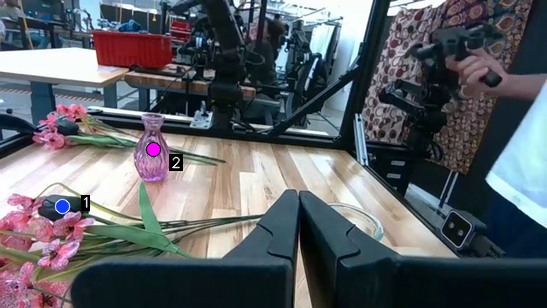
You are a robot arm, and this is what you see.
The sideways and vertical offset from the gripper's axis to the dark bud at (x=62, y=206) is 0.246 m to the left and 0.100 m down.
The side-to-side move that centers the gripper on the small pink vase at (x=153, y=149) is 0.217 m to the left.
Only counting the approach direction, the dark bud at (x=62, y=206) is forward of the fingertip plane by 0.168 m.
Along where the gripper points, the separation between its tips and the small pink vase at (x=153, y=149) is 0.344 m.
